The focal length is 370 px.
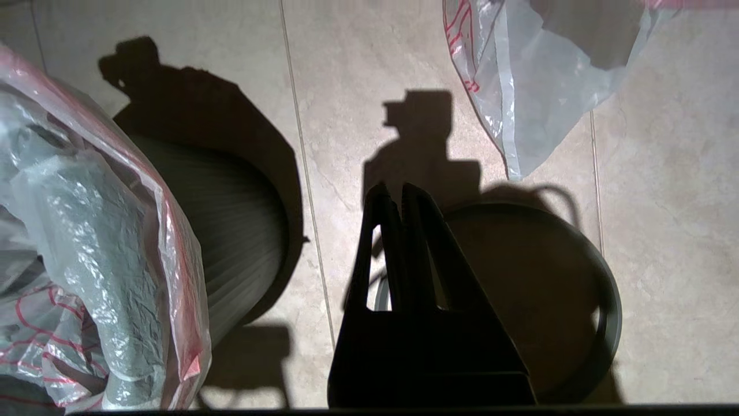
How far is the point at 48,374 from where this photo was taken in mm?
266

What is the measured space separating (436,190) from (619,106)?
0.656 ft

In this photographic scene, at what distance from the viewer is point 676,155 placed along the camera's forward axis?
0.37 m

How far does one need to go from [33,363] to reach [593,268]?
1.647ft

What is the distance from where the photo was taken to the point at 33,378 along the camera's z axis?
0.27m

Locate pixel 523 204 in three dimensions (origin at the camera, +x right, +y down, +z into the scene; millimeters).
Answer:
(162, -3, 393)

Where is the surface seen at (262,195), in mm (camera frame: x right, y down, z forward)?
(-115, -13, 391)

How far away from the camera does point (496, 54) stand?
33.2 centimetres

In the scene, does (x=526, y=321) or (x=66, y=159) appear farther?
(x=526, y=321)

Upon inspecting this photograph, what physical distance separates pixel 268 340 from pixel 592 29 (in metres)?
0.46

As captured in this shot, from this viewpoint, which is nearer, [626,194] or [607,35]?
[607,35]

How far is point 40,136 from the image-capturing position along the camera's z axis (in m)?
0.15

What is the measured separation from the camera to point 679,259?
1.238 ft

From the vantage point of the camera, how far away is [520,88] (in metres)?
0.34

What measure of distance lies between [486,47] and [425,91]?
7.9cm

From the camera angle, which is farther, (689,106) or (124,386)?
(689,106)

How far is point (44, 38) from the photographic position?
45.0 centimetres

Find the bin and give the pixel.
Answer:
(230, 230)
